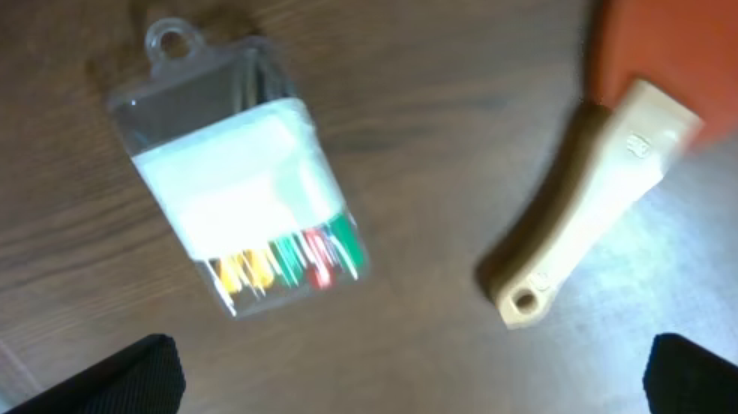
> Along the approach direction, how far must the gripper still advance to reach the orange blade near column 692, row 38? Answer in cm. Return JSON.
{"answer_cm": 14.2}
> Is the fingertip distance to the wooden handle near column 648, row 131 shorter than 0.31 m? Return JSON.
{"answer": true}
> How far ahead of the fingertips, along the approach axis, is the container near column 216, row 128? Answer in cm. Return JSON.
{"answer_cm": 10.5}
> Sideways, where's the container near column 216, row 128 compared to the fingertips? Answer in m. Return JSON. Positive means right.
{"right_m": -0.073}
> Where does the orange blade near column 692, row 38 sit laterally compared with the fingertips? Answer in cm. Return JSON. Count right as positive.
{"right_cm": 12.1}
